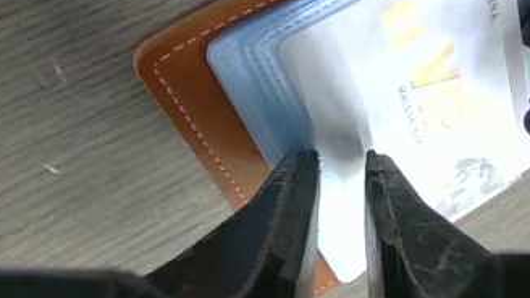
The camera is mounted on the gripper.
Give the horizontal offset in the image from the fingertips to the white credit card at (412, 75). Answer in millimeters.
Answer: Right 17 millimeters
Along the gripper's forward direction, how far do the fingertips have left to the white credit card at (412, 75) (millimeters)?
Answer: 13 millimeters
